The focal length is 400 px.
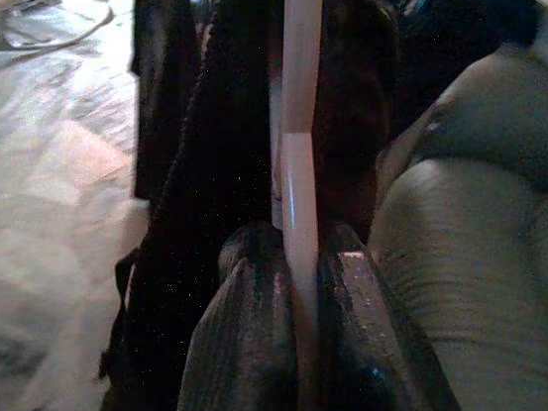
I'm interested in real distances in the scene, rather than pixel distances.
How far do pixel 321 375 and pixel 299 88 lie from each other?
0.055 meters

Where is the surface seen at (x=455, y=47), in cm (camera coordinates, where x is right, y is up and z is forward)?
(23.3, 20.4, 51.4)

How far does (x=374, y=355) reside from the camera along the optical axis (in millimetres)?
57

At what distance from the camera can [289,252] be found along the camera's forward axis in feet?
0.243

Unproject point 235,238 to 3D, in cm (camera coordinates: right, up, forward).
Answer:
(-0.8, -0.7, 8.1)

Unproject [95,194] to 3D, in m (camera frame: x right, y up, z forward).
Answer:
(-0.472, 0.029, 1.038)

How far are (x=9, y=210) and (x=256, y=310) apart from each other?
3.618ft

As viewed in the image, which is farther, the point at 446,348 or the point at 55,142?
the point at 55,142

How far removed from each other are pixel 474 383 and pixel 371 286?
0.446 m

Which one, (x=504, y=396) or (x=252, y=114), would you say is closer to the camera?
(x=252, y=114)

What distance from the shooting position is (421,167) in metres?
0.703

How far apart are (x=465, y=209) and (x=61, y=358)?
30.53 inches

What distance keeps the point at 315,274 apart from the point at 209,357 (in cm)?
2.5

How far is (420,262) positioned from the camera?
558mm

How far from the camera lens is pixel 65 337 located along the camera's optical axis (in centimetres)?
78.4

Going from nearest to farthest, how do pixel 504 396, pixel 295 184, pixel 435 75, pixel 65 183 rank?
pixel 295 184 < pixel 504 396 < pixel 435 75 < pixel 65 183

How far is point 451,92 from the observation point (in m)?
0.664

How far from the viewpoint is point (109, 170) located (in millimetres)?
1114

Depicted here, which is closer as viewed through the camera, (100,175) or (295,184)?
(295,184)

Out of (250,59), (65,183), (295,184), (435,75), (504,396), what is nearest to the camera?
(295,184)

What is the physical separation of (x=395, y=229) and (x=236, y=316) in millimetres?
641

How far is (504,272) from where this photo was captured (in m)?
0.530

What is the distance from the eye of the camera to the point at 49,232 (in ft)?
3.044
